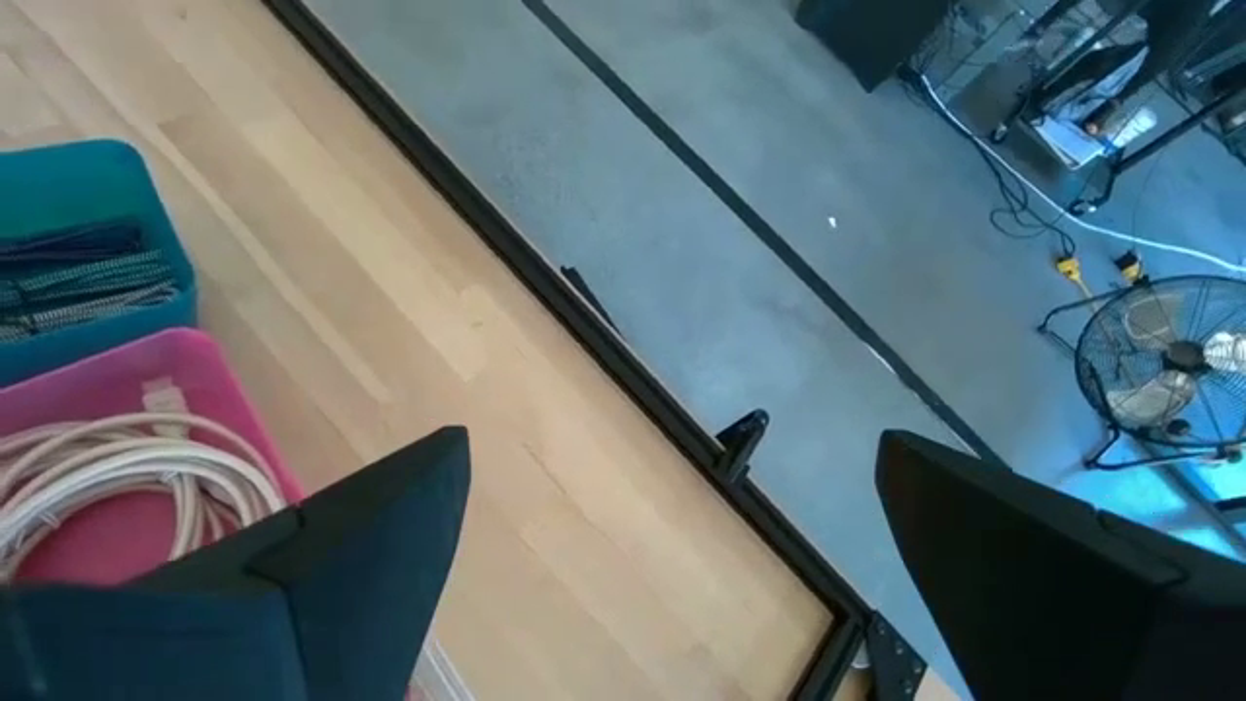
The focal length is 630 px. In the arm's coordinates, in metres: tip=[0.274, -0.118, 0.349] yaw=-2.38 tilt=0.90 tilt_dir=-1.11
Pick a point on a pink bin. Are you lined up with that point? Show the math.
Pink bin: pixel (109, 544)
Going straight down, the gripper lands at: (440, 620)
Error right in the picture ≈ -0.192 m
Error up in the picture ≈ 0.034 m
Picture right, in the arm's axes = (cos(yaw), sin(yaw)) = (cos(-2.38), sin(-2.38)) = (-0.724, -0.690)
Picture up, in the arm's axes = (-sin(yaw), cos(yaw)) = (0.690, -0.724)
Move = error right × picture right + error up × picture up = -0.192 × (-0.724, -0.690) + 0.034 × (0.690, -0.724) = (0.162, 0.108) m
Target = tip + move = (0.274, -0.118) + (0.162, 0.108) = (0.436, -0.010) m
Length of the move = √(0.162² + 0.108²) = 0.195 m
Lined up (within 0.02 m)? 0.195 ≥ 0.02, so no
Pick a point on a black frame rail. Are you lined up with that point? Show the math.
Black frame rail: pixel (715, 460)
Going straight down, the gripper lands at: (440, 620)
Error right in the picture ≈ 0.208 m
Error up in the picture ≈ 0.129 m
Picture right, in the arm's axes = (cos(yaw), sin(yaw)) = (cos(-2.38), sin(-2.38)) = (-0.724, -0.690)
Picture up, in the arm's axes = (-sin(yaw), cos(yaw)) = (0.690, -0.724)
Move = error right × picture right + error up × picture up = 0.208 × (-0.724, -0.690) + 0.129 × (0.690, -0.724) = (-0.062, -0.237) m
Target = tip + move = (0.274, -0.118) + (-0.062, -0.237) = (0.212, -0.355) m
Length of the move = √((-0.062)² + (-0.237)²) = 0.245 m
Lined up (within 0.02 m)? 0.245 ≥ 0.02, so no
